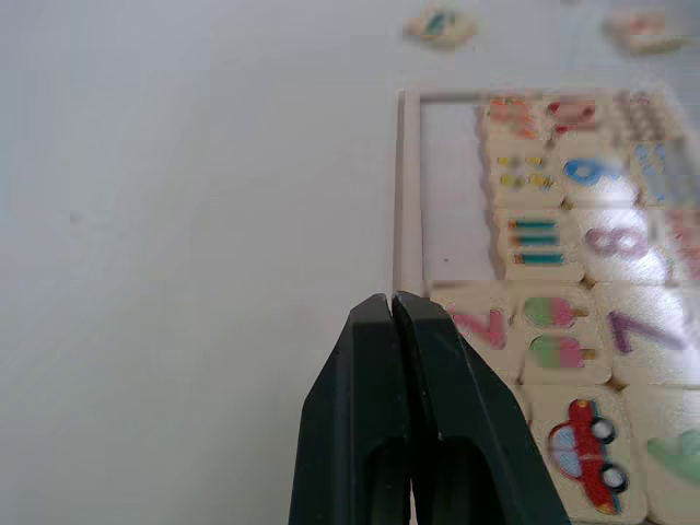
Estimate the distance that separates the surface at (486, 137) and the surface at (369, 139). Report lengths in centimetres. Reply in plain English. 5 centimeters
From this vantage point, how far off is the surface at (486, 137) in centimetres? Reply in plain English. 20 centimeters, roughly.
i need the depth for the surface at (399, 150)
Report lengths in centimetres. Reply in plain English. Roughly 20 centimeters.
